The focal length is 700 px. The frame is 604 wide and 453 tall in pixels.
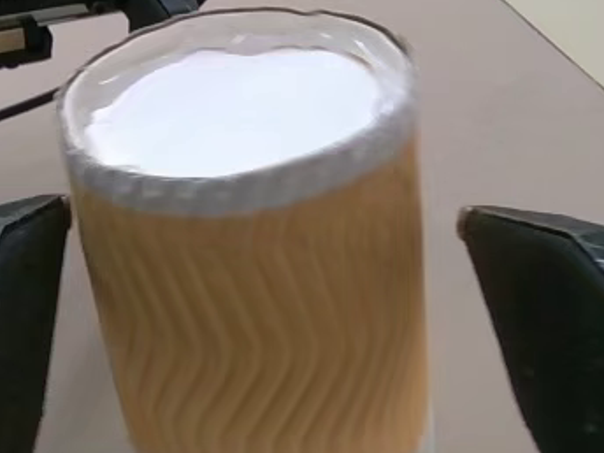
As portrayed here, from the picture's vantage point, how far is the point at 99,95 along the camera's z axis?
0.315ft

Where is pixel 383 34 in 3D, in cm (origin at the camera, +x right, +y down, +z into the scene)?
(1.3, -3.2, 11.3)

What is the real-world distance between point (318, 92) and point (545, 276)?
1.41 inches

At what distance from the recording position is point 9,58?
0.195 metres

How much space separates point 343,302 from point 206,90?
34mm

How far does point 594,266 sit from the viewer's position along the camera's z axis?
7.6 cm

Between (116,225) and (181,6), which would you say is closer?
(116,225)

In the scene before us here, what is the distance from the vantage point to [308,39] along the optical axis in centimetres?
11.6

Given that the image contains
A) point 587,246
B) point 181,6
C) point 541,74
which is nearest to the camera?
point 587,246

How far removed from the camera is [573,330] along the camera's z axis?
0.079m

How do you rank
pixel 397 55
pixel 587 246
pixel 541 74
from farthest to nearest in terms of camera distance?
pixel 541 74, pixel 397 55, pixel 587 246

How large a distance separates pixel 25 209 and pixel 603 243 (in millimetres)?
68

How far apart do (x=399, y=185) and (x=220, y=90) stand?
0.093ft

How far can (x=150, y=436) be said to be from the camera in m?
0.101

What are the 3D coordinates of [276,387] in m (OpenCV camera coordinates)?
(-0.004, 0.021, 0.093)

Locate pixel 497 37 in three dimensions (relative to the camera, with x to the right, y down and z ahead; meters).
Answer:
(0.115, -0.113, 0.420)

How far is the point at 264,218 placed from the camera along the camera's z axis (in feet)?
0.289

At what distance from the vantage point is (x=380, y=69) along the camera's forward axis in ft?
0.315

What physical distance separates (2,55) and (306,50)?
5.13 inches

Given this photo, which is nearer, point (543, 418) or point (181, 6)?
point (543, 418)

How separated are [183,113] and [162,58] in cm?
1.9

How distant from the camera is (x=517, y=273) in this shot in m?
0.090

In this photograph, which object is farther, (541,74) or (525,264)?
(541,74)
